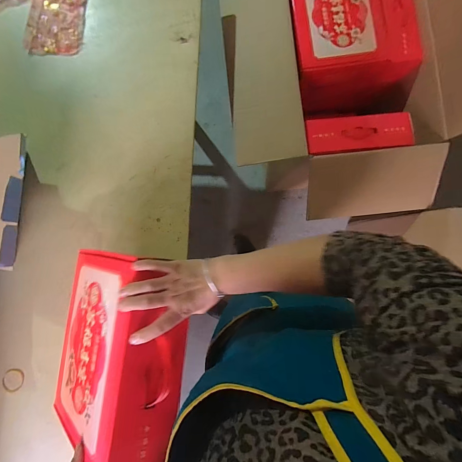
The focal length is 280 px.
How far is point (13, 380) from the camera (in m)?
0.690
